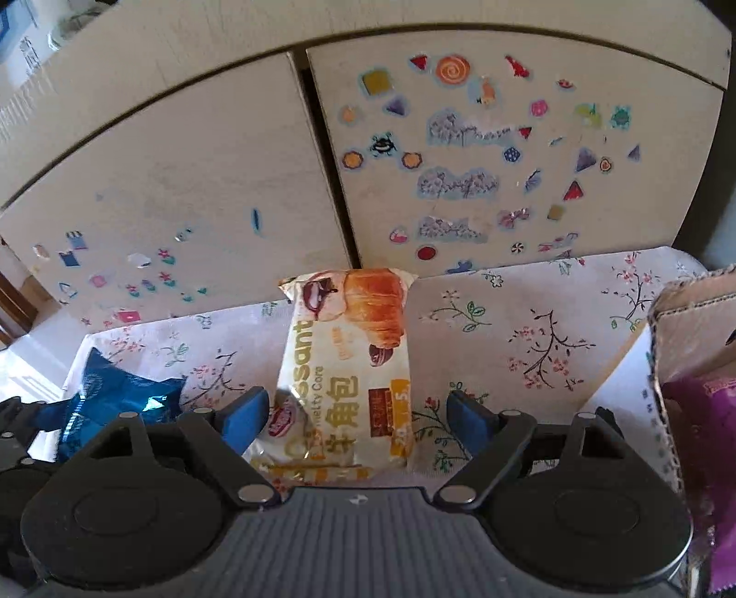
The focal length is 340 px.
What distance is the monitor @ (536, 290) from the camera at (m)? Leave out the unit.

not in the image

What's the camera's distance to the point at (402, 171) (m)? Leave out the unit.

0.156

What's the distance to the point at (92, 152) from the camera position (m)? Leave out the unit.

0.126

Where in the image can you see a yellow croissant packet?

(342, 368)

